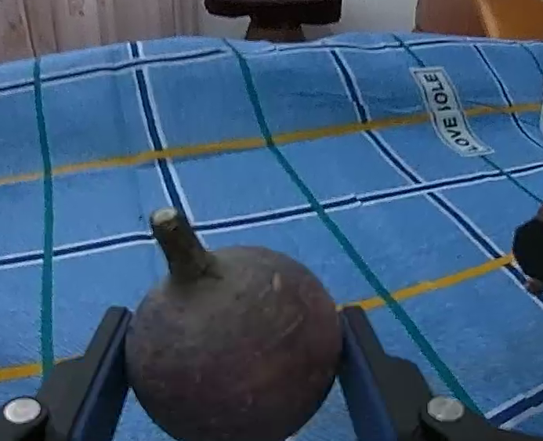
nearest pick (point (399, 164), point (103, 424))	point (103, 424)
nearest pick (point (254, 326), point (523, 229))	point (254, 326)
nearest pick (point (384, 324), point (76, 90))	point (384, 324)
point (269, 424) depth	9.0 centimetres
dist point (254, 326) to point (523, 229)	8.5 centimetres
